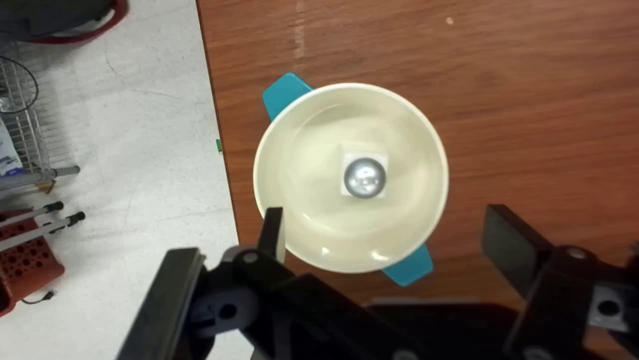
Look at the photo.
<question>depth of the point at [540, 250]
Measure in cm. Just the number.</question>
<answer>12.5</answer>
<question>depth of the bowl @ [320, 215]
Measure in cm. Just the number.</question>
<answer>29.7</answer>
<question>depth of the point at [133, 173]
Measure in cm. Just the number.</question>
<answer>112.8</answer>
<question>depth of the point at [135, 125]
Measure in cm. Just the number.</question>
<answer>110.3</answer>
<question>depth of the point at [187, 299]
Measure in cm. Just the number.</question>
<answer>9.5</answer>
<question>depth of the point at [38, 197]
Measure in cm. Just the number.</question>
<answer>118.9</answer>
